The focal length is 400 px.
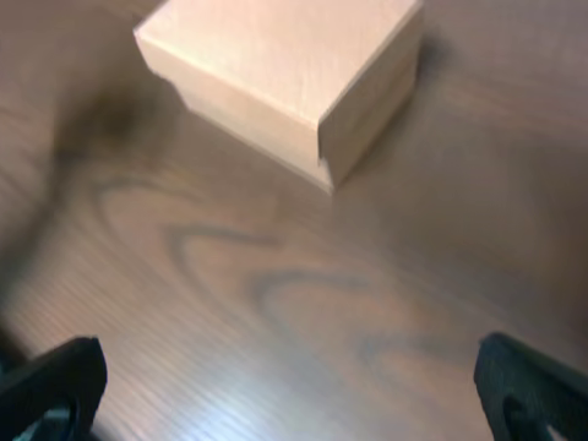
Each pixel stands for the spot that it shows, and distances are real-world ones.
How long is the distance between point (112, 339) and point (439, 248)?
28.3cm

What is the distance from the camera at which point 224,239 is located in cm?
35.4

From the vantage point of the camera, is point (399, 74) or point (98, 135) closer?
point (399, 74)

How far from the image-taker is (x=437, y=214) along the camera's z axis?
1.066ft

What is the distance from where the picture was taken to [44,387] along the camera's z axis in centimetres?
7.4

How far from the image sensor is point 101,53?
494 millimetres

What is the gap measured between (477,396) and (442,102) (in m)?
0.25

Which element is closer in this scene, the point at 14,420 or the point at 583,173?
the point at 14,420

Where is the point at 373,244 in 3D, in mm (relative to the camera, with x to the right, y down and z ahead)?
(64, 19, 326)

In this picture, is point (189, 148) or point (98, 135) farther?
point (98, 135)

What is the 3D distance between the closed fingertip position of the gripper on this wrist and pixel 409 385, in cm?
21.9

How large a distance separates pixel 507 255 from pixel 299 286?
0.527ft

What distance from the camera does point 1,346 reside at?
35.5cm

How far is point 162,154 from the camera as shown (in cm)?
40.7

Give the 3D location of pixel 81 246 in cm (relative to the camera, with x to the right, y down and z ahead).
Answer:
(-20.7, 2.6, 38.2)

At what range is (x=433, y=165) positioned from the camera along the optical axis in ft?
1.13

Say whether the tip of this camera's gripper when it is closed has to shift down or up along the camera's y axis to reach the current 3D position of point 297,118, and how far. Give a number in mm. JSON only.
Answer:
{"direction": "up", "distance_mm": 103}

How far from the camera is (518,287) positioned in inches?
11.48

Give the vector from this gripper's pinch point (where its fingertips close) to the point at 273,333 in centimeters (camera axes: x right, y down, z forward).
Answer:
(-1.4, 5.5, 21.8)

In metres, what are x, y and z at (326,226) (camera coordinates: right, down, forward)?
(0.027, 0.005, 0.340)

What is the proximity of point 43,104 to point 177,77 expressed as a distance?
24.8 centimetres

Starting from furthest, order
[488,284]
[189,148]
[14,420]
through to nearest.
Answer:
[189,148], [488,284], [14,420]

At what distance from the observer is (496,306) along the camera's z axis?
0.29 metres

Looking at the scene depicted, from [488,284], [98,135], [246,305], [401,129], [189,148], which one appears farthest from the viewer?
[98,135]

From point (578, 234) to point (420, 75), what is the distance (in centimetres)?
19.5

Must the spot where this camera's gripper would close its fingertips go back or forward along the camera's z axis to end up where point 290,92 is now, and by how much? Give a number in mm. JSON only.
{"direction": "forward", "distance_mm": 177}

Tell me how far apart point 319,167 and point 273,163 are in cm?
6.8
